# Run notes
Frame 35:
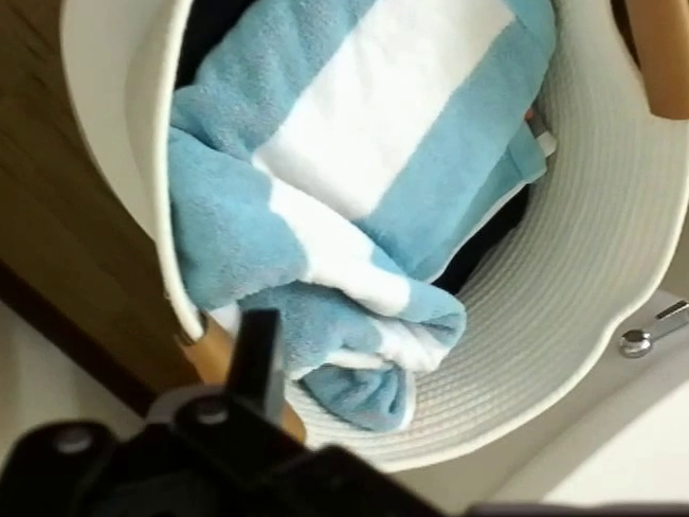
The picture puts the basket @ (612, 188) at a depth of 633 mm.
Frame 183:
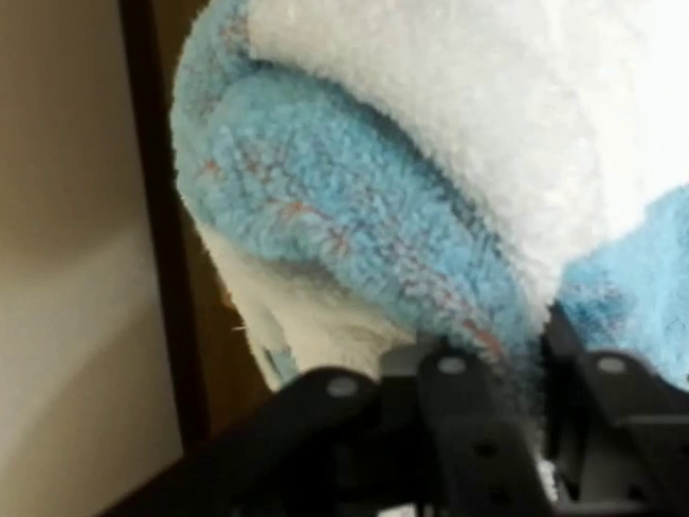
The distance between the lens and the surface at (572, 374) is 132 mm.
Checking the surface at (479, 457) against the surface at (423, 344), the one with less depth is the surface at (479, 457).
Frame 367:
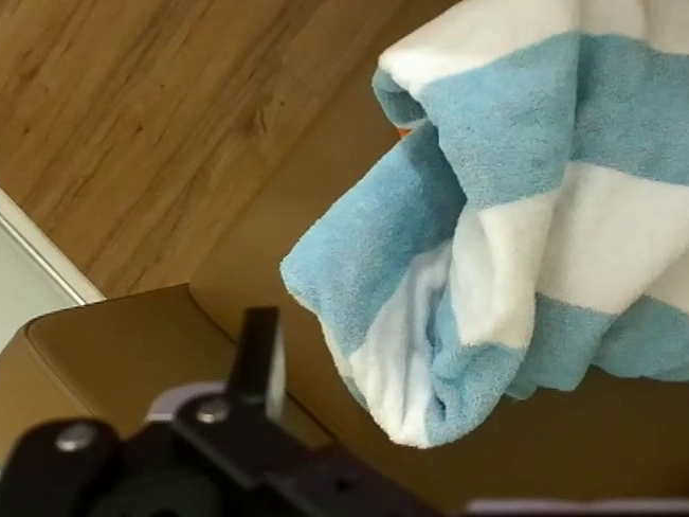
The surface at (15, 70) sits 1370 mm from the camera.
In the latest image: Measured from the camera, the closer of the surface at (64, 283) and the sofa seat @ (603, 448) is the sofa seat @ (603, 448).
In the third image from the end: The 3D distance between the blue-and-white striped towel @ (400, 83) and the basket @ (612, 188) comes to 202 mm.
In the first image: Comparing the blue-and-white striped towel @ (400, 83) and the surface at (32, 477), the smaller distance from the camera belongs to the surface at (32, 477).
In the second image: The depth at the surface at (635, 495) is 103 mm.
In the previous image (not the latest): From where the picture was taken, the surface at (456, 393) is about 121 mm away.
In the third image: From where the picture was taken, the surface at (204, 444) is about 109 mm away.
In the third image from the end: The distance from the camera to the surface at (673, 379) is 681 mm.
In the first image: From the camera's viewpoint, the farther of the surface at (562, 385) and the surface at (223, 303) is the surface at (562, 385).
